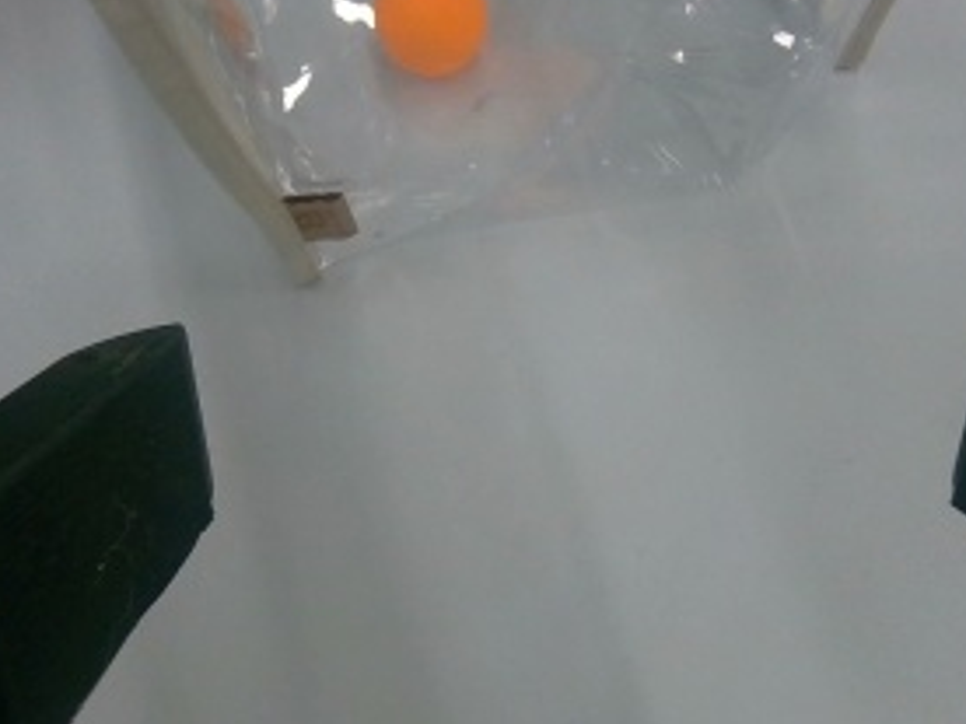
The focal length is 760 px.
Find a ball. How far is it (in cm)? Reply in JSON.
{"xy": [432, 15], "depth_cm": 26.8}
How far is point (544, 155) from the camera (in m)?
0.28
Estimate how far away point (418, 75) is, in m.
0.29
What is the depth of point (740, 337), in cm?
27.4
